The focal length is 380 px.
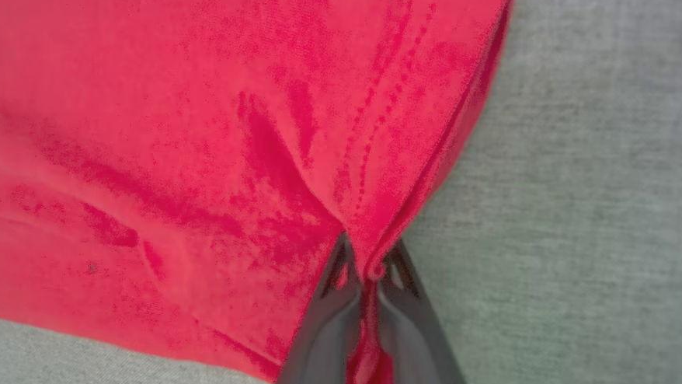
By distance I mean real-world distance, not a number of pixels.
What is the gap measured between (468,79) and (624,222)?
5.2 cm

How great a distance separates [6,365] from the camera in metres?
0.155

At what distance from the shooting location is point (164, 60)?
0.114 m

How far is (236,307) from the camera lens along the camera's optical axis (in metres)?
0.113

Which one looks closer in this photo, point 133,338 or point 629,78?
point 629,78

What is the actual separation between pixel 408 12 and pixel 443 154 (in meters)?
0.034

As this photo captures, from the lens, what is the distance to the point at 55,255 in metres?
0.134

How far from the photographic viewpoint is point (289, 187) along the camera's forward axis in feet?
0.346

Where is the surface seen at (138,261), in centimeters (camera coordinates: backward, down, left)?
(-12.6, 2.3, 6.6)

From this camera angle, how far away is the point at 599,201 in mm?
89

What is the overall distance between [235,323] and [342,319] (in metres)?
0.052

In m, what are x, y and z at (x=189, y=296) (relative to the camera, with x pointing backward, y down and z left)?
(-0.116, 0.032, 0.046)

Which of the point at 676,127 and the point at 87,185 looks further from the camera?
the point at 87,185

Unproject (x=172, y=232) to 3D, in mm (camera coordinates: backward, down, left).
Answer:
(-116, 12, 50)

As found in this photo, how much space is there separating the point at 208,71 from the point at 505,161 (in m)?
0.084

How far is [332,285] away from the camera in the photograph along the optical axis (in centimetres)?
8.8

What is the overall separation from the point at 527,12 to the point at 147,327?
0.146m

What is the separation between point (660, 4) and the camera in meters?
0.083

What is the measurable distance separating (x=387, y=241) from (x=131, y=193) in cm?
8.2

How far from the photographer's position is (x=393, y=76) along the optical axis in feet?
0.304

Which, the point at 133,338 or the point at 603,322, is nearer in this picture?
the point at 603,322
